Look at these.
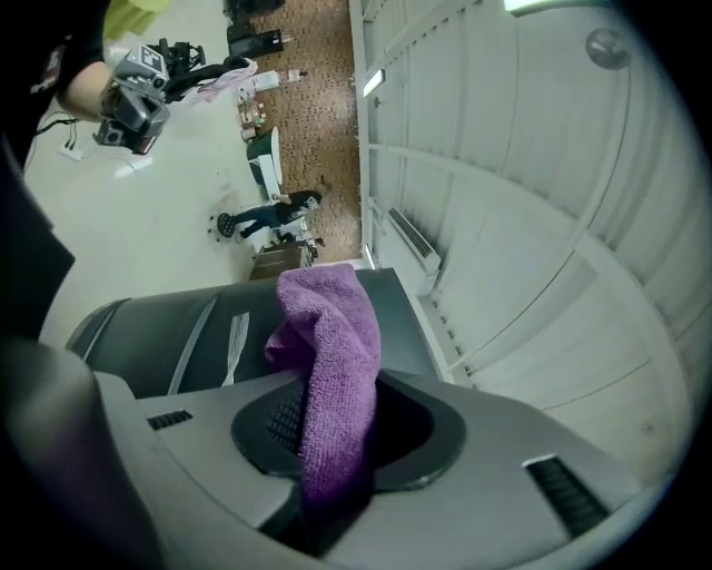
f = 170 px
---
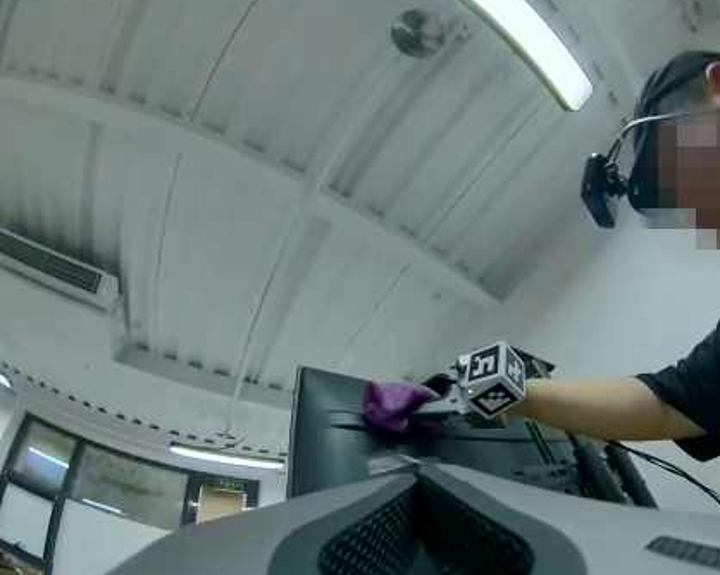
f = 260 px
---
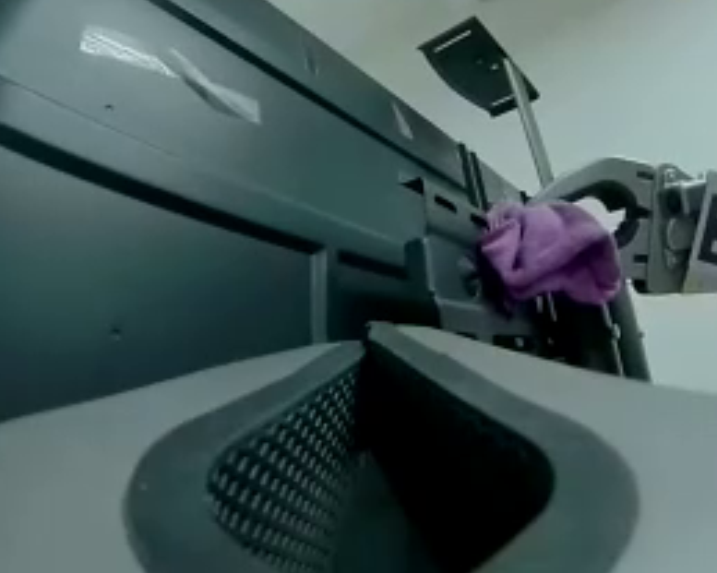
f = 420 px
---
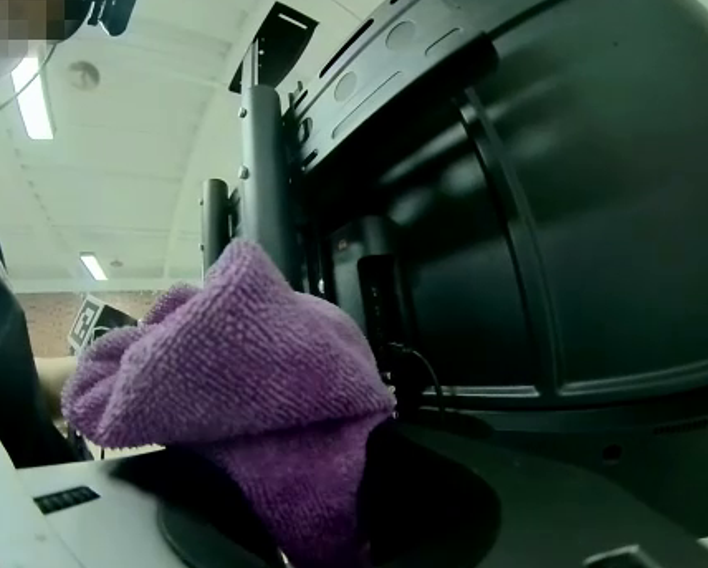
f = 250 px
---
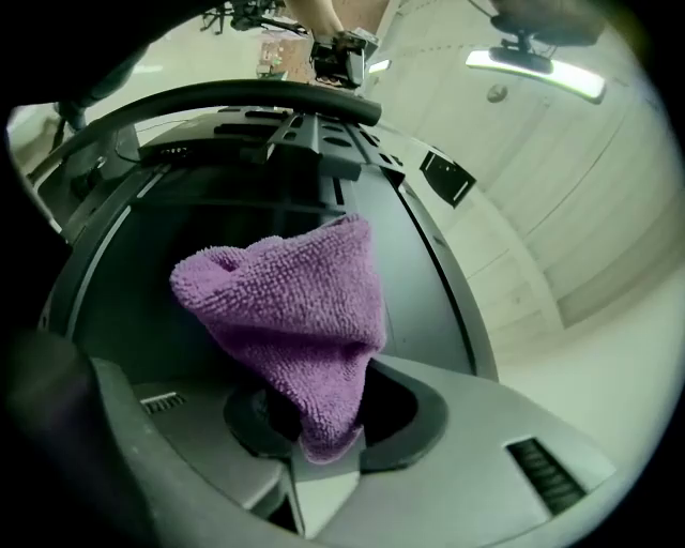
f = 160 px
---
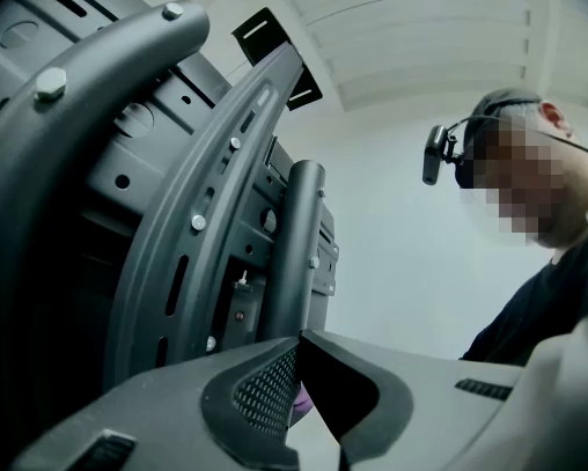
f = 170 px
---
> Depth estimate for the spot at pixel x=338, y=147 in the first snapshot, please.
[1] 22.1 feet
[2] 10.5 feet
2
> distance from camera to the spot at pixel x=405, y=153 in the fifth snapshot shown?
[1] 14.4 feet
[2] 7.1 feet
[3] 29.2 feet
2
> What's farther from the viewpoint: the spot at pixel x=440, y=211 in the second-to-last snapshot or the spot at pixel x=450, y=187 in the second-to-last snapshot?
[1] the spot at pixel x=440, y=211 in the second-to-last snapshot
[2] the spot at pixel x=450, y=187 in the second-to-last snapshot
1
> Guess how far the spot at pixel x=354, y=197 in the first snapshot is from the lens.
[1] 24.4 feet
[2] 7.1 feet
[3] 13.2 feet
3
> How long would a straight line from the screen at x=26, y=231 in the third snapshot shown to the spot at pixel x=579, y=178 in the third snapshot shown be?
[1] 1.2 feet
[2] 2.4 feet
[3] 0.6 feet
1
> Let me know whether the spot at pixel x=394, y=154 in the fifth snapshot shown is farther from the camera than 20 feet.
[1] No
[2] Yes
1
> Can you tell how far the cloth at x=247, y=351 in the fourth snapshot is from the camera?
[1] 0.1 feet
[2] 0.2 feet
2
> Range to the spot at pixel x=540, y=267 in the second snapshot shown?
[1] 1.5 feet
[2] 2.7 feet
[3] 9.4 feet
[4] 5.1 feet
4
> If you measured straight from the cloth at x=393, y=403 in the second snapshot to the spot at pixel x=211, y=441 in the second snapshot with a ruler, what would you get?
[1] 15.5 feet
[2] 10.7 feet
2
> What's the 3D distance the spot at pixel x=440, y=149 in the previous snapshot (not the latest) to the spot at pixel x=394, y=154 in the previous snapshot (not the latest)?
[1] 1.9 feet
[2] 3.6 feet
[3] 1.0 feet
2
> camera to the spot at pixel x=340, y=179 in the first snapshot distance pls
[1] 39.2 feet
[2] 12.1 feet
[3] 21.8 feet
2
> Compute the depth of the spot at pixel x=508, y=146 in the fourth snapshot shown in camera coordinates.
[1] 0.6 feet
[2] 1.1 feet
1
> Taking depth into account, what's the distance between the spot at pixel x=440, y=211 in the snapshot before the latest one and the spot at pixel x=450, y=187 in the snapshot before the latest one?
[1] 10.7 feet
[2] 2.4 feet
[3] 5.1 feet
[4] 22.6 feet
3
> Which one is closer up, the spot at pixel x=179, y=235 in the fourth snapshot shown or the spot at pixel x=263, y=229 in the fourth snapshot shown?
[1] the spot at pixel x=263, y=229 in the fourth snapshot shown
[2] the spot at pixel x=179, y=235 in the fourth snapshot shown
1
